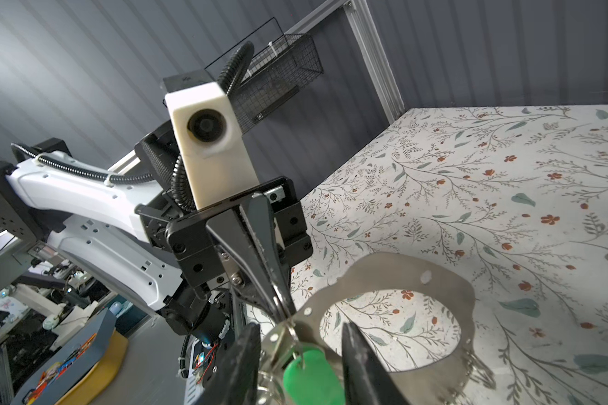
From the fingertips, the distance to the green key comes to 2.7 centimeters.
